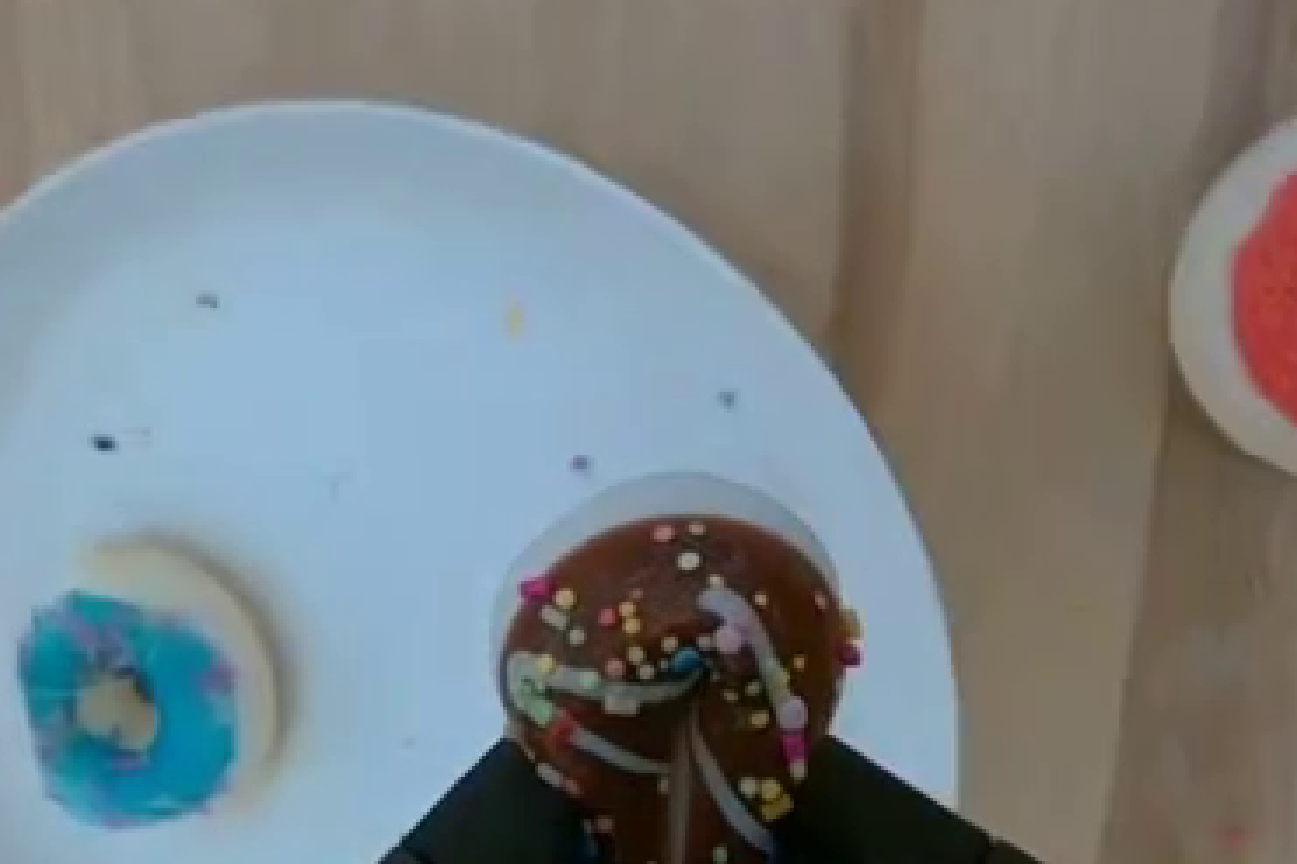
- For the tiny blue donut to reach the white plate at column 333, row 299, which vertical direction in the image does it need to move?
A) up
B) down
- A
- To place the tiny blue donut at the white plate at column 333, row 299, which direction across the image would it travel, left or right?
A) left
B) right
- B
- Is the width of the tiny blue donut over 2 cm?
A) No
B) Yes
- B
